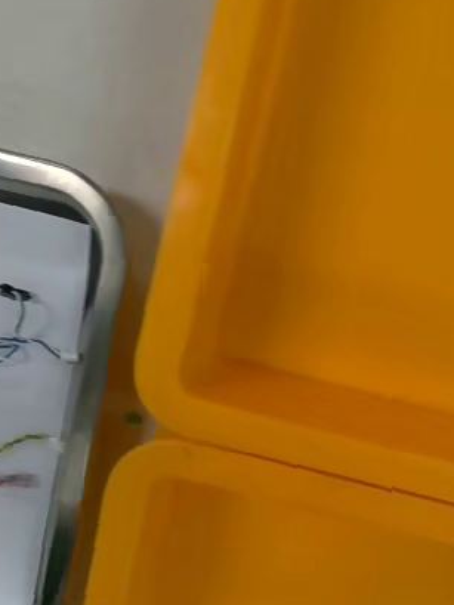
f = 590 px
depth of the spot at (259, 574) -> About 28.2 cm from the camera.
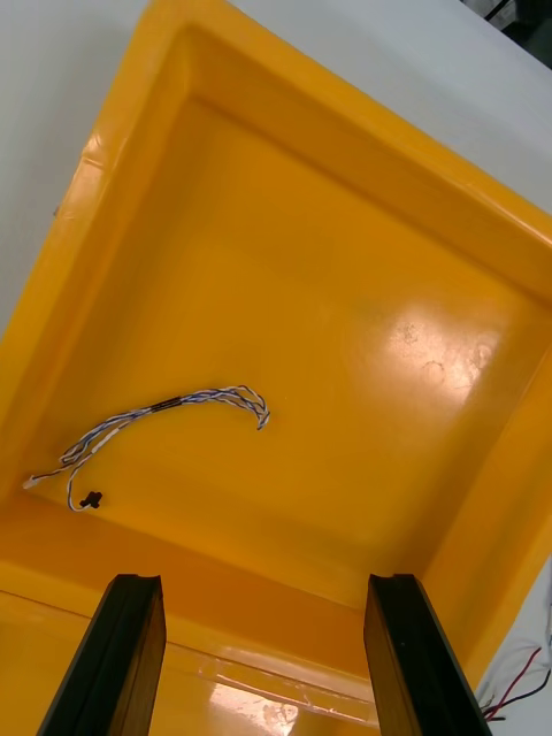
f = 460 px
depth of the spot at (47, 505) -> About 28.7 cm from the camera.
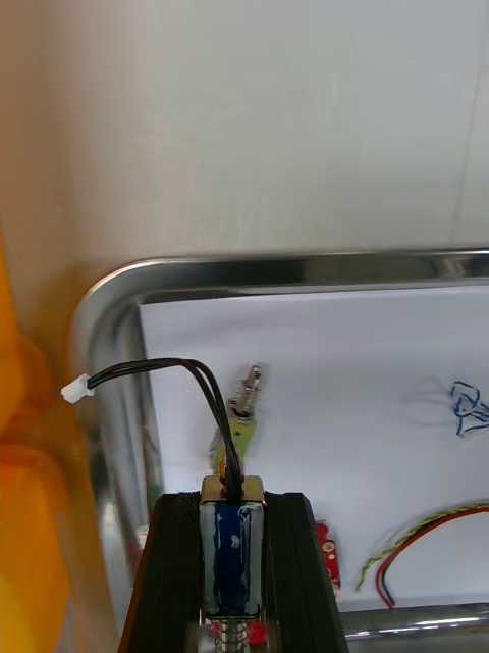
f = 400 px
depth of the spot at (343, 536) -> About 22.7 cm from the camera.
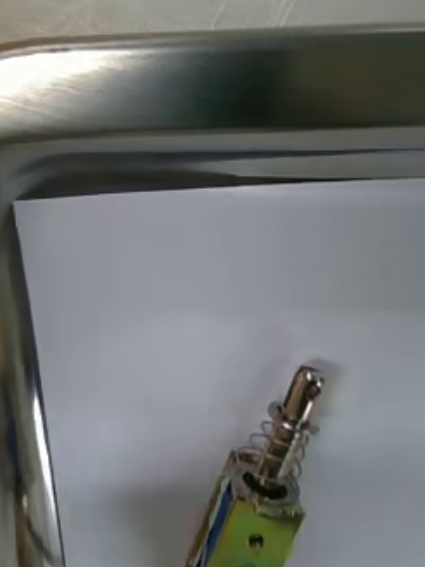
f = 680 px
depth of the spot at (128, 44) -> About 8.2 cm from the camera.
